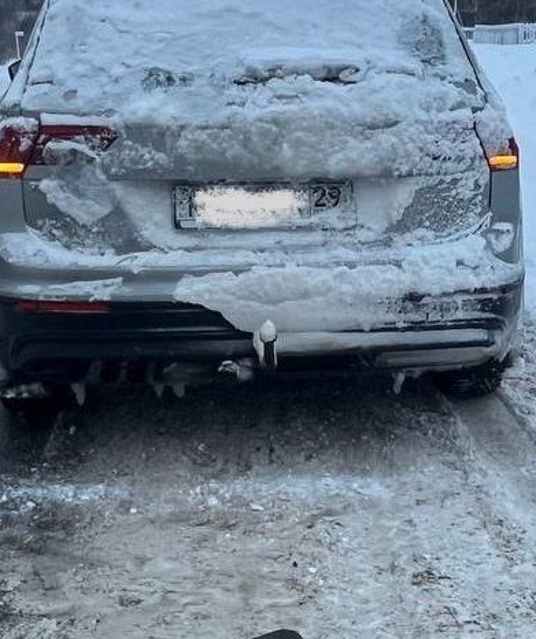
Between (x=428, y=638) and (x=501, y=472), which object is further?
(x=501, y=472)

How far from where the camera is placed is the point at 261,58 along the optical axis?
346 cm

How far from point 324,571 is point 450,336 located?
0.95 metres

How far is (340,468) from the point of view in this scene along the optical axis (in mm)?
3636

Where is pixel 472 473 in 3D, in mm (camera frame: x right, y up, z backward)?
(701, -529, -3536)

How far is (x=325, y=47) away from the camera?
3.58 m

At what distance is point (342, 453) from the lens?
149 inches

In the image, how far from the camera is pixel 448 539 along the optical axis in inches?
121

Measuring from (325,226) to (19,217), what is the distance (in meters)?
0.97

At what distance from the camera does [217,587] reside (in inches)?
111

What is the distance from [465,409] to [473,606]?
158cm

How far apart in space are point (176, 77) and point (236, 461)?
52.6 inches

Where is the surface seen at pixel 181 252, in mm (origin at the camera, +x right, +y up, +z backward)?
(-272, 209, -3315)

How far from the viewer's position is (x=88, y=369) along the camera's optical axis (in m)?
3.40

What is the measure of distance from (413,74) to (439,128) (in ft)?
0.78

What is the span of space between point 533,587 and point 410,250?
118cm

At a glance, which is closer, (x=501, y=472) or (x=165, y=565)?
(x=165, y=565)

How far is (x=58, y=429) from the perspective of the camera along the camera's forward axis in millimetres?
4062

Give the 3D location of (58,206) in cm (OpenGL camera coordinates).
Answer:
(-66, 35, -333)

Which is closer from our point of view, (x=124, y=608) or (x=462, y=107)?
(x=124, y=608)

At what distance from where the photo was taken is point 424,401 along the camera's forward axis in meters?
4.33
